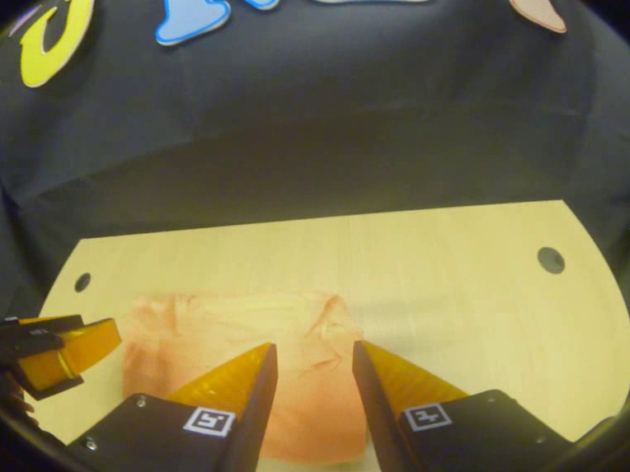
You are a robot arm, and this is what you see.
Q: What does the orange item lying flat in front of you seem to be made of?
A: It seems to be made of thin, wrinkled fabric.
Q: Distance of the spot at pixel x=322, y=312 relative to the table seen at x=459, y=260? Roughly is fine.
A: About 203 millimeters.
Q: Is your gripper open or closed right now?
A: It is open, with a gap between the two fingers.
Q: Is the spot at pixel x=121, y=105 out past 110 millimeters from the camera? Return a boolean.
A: True
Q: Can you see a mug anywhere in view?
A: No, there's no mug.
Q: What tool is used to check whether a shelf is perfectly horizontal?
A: A spirit level
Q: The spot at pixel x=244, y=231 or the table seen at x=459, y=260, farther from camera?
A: Probably the spot at pixel x=244, y=231.
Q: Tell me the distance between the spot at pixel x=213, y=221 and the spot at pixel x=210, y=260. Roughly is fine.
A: Estimated: 93 millimeters.
